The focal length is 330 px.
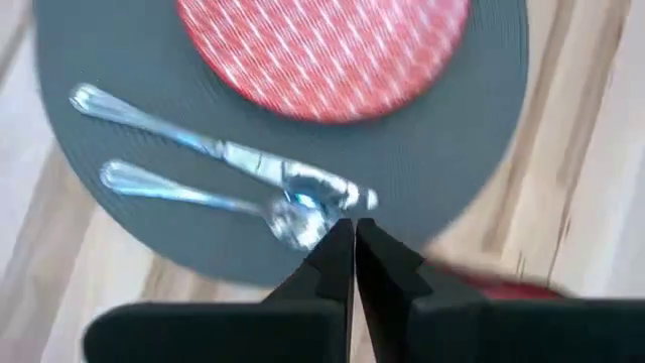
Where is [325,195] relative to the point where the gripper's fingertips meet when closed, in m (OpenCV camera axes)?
(-0.009, -0.009, 0.132)

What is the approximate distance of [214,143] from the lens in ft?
0.779

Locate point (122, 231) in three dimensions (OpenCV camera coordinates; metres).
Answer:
(-0.146, 0.036, 0.236)

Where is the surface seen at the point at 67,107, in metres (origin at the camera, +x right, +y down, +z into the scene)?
(-0.184, -0.054, 0.232)

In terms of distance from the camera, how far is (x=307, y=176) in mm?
241

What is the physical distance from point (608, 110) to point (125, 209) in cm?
37.5

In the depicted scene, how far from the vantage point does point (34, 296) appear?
0.232 metres

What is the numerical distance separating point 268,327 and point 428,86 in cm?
24.6

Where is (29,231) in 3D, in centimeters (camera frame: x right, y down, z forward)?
(-20.9, 3.5, 23.0)

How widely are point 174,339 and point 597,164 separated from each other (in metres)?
0.319

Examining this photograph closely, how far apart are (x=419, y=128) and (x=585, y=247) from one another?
0.159 metres

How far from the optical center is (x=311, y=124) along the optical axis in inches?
9.56

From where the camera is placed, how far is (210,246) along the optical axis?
0.238m

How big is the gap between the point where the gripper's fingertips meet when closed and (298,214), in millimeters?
133

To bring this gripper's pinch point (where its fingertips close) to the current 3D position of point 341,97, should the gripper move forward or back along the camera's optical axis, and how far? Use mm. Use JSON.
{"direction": "forward", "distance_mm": 119}

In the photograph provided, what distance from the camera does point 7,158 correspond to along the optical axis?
231mm

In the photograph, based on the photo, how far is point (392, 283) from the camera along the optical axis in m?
0.065

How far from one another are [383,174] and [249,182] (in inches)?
3.93

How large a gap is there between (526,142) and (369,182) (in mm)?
127

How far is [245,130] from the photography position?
240 mm

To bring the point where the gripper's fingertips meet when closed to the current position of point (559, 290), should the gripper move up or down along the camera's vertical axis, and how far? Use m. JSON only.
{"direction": "down", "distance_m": 0.066}

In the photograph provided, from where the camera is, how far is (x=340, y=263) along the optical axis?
2.84 inches
